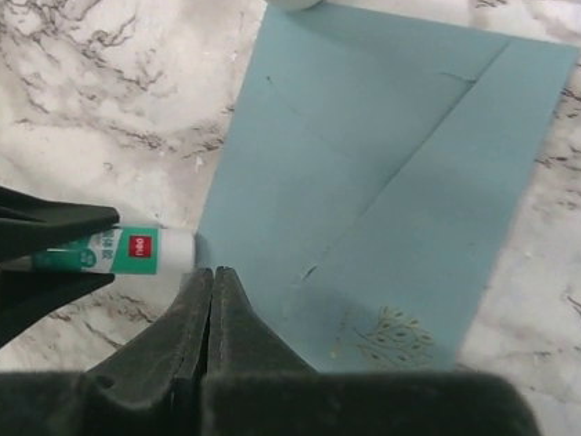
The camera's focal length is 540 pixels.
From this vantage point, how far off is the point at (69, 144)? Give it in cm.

about 25.9 centimeters

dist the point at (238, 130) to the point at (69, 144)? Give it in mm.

about 98 millimeters

